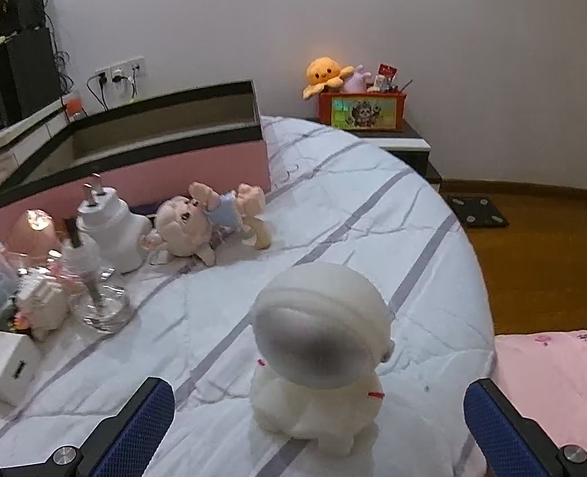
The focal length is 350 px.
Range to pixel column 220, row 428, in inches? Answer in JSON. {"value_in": 5.0}
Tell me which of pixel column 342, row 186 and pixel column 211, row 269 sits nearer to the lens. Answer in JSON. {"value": "pixel column 211, row 269"}
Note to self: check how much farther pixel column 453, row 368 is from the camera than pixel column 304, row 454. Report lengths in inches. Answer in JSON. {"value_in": 1.1}
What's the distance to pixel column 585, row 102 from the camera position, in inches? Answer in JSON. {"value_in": 52.0}
